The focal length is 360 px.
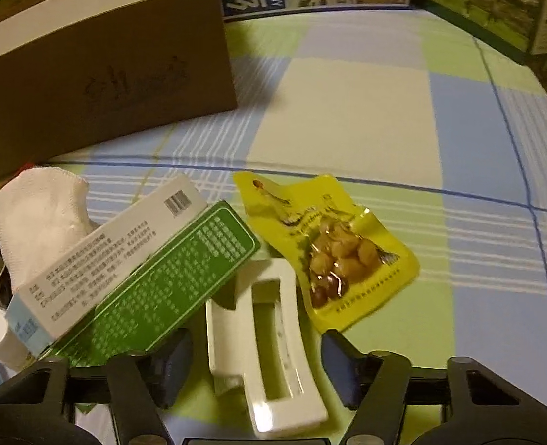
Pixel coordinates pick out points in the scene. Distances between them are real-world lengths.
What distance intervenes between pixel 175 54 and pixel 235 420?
0.846 feet

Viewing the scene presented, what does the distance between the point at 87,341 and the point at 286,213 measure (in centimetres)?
13.8

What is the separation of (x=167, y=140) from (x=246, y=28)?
0.760 ft

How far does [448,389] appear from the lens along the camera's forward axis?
0.07 m

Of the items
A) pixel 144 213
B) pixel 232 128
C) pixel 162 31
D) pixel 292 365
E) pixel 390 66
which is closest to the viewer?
pixel 292 365

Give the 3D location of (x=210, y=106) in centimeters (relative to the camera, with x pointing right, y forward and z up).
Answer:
(-5.5, 31.1, 10.2)

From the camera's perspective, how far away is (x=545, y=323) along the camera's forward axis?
0.578 ft

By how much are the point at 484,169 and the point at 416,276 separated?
0.403ft

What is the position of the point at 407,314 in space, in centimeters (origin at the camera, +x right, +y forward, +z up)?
(7.5, 19.2, -5.0)

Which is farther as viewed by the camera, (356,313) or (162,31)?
(162,31)

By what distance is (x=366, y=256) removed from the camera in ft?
0.66

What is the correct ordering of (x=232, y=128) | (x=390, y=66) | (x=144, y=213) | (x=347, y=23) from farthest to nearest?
1. (x=347, y=23)
2. (x=390, y=66)
3. (x=232, y=128)
4. (x=144, y=213)

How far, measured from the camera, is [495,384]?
0.07 metres

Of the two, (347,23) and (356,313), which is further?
(347,23)

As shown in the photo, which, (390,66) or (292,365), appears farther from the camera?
(390,66)

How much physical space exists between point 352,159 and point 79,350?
22.1cm

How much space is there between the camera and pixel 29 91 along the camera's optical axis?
0.24 m

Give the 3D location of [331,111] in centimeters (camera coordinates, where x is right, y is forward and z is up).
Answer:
(5.1, 30.9, 9.7)

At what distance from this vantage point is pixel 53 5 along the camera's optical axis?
0.38m

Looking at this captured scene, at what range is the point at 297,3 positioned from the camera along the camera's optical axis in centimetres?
44.4

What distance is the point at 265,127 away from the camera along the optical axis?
301 millimetres

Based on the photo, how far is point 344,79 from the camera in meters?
0.34

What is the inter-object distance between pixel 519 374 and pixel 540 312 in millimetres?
46
